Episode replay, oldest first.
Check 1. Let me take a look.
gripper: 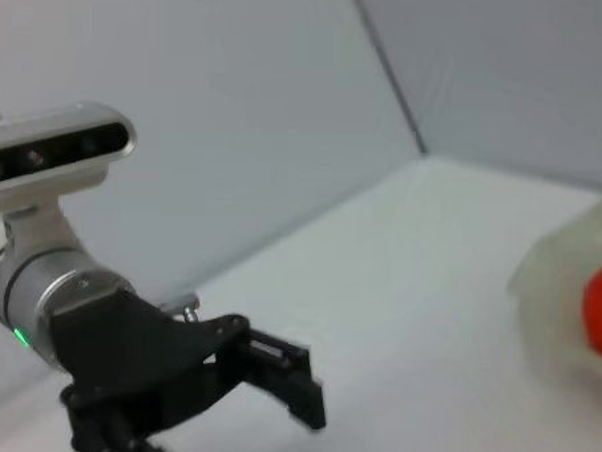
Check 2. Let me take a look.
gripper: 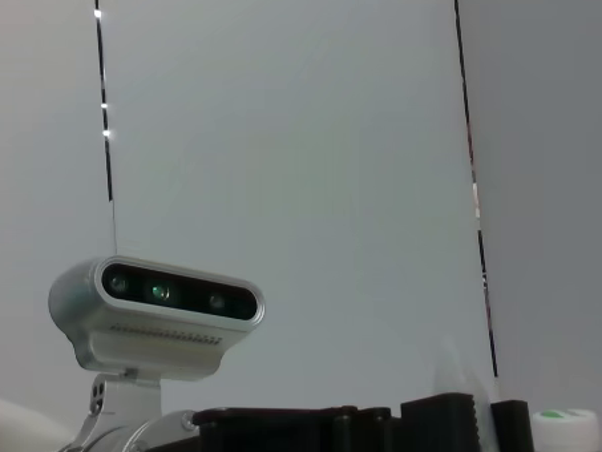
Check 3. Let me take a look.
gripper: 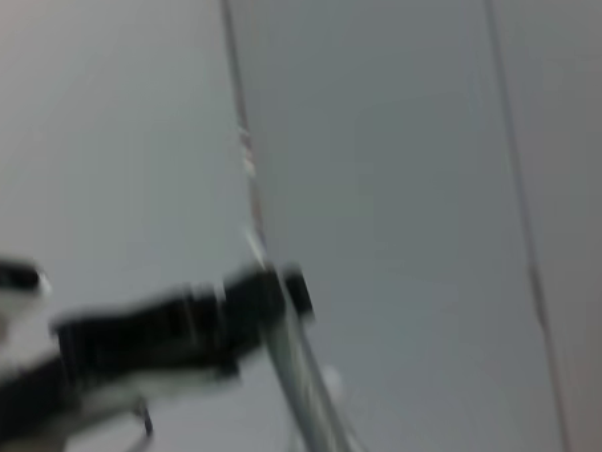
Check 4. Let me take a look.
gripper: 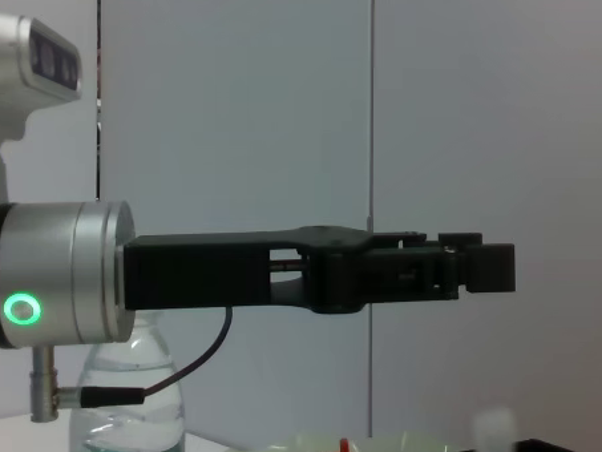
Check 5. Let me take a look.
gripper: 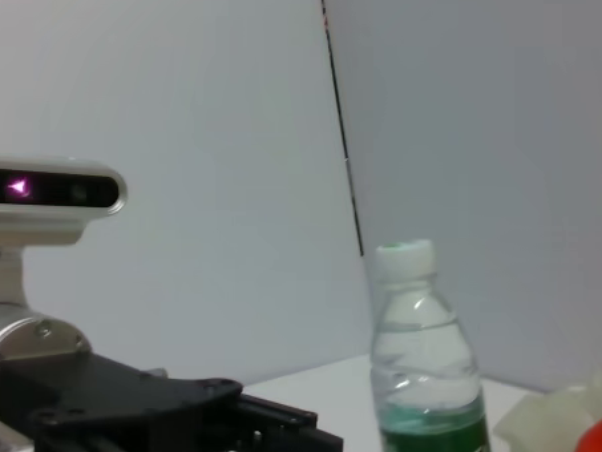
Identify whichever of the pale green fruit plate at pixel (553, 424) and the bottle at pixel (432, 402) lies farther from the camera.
The pale green fruit plate, it's more distant.
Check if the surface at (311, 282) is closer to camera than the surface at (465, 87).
No
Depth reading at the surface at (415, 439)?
42.2 centimeters.
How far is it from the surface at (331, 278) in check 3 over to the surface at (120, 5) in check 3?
Looks like 38.6 centimeters.
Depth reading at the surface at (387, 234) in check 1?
Depth: 80.0 centimeters.
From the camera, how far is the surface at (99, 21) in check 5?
Roughly 80.4 centimeters.
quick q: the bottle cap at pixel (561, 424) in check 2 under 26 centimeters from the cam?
No
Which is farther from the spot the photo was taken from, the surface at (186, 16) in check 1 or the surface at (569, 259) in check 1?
It's the surface at (186, 16) in check 1.
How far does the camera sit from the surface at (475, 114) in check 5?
Roughly 71.9 centimeters from the viewpoint.
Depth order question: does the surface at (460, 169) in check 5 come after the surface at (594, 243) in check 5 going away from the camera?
Yes
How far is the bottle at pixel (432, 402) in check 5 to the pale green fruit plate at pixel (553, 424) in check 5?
Around 12.9 centimeters.
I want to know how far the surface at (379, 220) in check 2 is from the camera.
Somewhere near 86.7 centimeters.
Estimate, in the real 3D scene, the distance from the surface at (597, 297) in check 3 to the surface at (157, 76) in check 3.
The distance is about 54.6 centimeters.
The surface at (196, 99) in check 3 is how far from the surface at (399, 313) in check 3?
I get 35.8 centimeters.
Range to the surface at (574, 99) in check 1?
66.6 centimeters.
